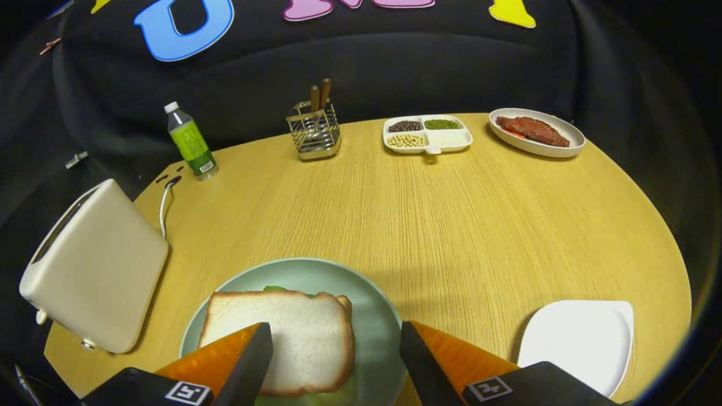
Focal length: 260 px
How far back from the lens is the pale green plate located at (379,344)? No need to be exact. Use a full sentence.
The pale green plate located at (379,344) has a depth from the camera of 18 cm.
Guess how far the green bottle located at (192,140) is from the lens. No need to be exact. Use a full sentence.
The estimated depth of the green bottle located at (192,140) from the camera is 48 cm.
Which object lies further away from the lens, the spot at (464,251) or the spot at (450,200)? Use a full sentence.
Comparing the spot at (450,200) and the spot at (464,251), the more distant object is the spot at (450,200).
